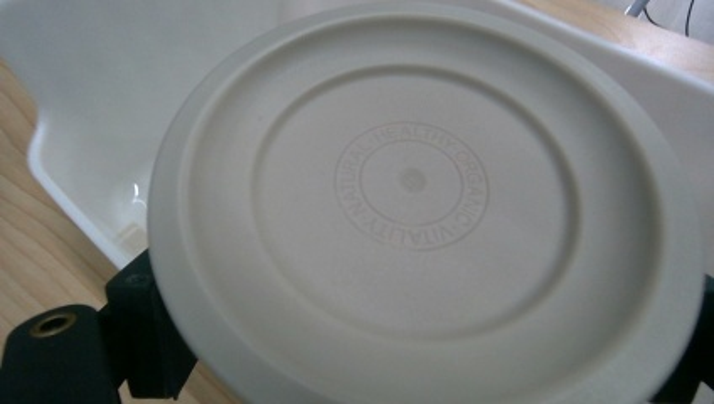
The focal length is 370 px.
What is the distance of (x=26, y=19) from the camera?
11.7 cm

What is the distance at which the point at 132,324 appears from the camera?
6.3 cm

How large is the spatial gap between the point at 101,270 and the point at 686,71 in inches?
16.01

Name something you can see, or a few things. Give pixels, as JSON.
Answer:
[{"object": "round plate", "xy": [421, 202]}]

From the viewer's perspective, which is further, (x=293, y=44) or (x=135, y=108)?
(x=135, y=108)

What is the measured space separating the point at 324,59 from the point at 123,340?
0.237 feet

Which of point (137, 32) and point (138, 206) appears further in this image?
point (138, 206)

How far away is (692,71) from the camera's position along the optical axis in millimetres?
281

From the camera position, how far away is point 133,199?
0.572ft

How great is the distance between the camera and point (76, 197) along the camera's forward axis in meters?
0.138

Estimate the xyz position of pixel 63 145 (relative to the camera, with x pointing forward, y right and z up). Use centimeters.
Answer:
(13.8, -11.1, 2.1)

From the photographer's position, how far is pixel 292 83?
86 mm

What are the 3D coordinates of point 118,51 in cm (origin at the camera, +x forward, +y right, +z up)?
(14.4, -9.4, 6.0)

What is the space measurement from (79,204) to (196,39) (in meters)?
0.088

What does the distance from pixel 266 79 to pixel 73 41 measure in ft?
0.316

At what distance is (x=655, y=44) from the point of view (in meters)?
0.299

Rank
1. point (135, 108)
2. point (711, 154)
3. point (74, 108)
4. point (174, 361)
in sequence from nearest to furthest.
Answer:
point (174, 361)
point (711, 154)
point (74, 108)
point (135, 108)

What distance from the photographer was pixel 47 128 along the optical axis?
0.434 feet
